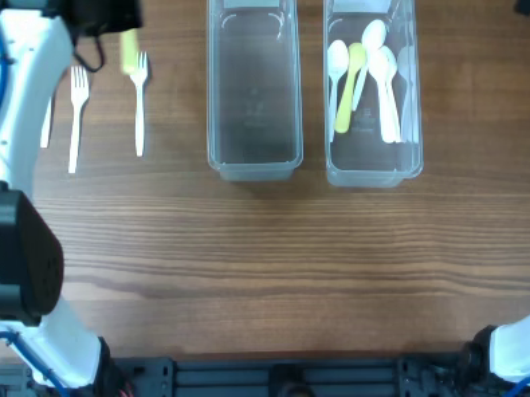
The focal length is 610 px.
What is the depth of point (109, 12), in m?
0.70
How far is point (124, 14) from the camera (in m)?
0.72
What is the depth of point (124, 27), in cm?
72.7
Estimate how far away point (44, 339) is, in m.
0.56
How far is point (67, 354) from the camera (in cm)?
61.1
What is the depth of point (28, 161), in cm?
48.9
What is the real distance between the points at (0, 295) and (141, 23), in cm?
37.5
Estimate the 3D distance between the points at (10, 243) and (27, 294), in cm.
5.0
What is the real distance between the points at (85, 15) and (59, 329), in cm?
30.3
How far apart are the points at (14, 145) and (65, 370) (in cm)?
27.7
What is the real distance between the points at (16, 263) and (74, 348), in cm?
21.6
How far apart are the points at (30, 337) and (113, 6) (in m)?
0.37
